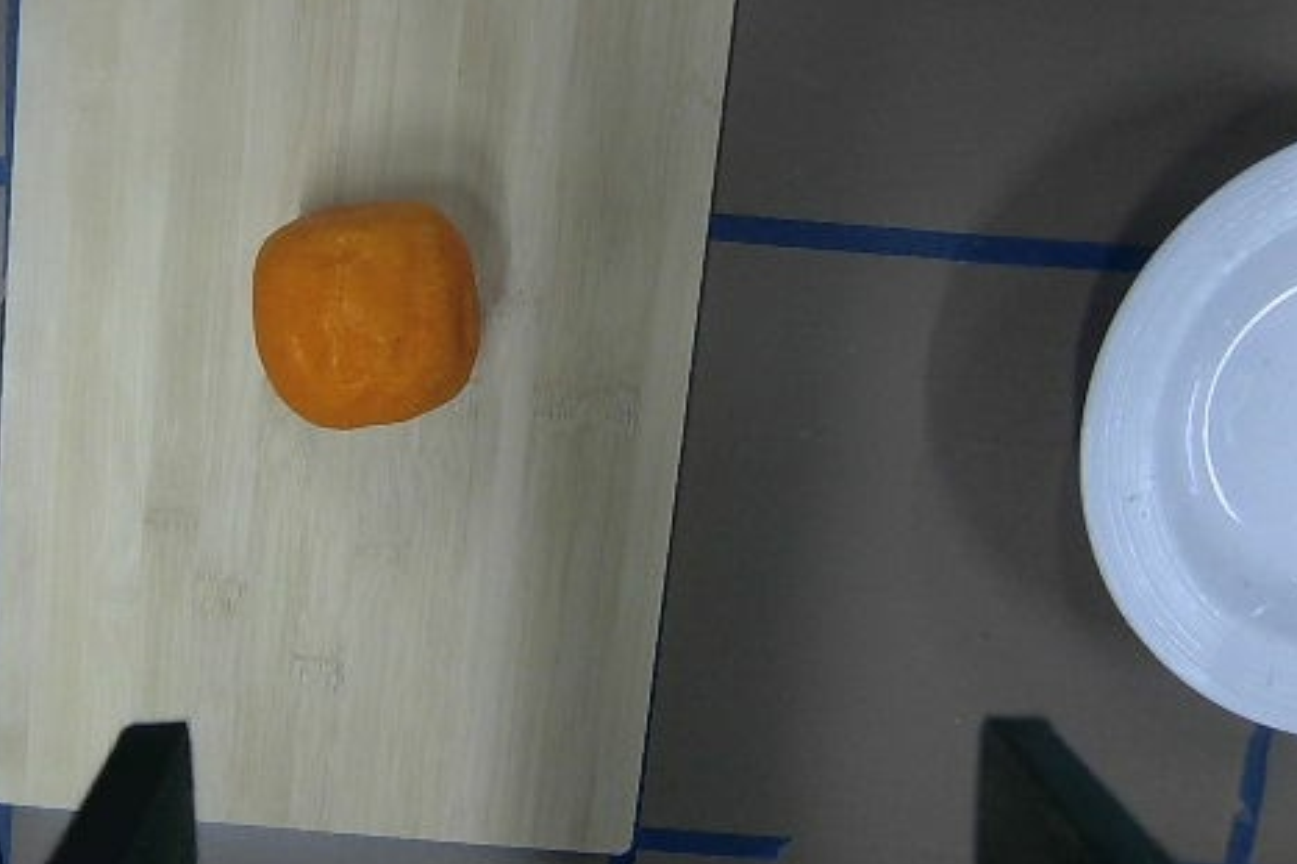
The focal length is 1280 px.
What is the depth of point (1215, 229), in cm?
42.9
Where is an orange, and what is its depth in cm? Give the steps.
Location: (365, 298)
Edge pixels: (254, 327), (475, 302)
Size in pixels = √((475 − 254)² + (327 − 302)²) = 222 px
True size ≈ 6.9 cm
Depth = focal length × true size / size in pixels = 1280 × 6.9 / 222 = 39.8 cm
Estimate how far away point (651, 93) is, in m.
0.446
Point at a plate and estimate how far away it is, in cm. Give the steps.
Location: (1217, 459)
Edge pixels: (1217, 193), (1217, 701)
Size in pixels = 701 − 193 = 508 px
True size ≈ 18.2 cm
Depth = focal length × true size / size in pixels = 1280 × 18.2 / 508 = 45.9 cm
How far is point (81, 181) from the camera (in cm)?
44.8
